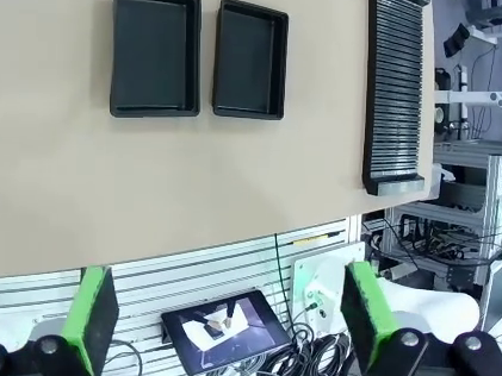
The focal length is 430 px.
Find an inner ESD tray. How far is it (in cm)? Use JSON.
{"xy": [155, 44], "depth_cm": 63.1}
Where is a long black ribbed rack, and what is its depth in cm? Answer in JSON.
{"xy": [397, 0], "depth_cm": 88.6}
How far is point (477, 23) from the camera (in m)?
2.742
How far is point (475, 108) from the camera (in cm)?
286.9
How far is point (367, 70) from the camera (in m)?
0.880
